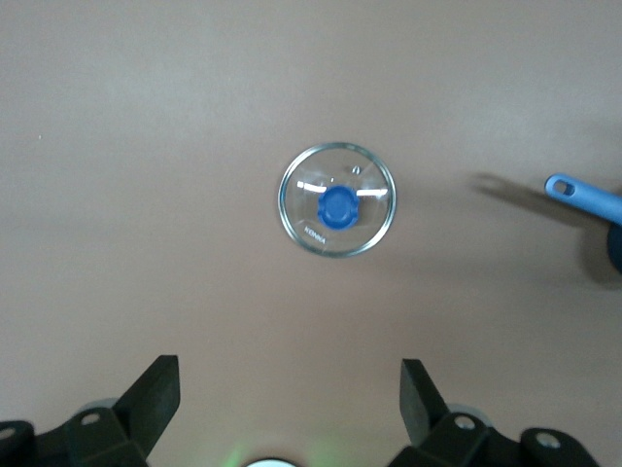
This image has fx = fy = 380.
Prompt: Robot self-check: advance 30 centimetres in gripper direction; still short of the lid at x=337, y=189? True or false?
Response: True.

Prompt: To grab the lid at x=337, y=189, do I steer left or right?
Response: Right.

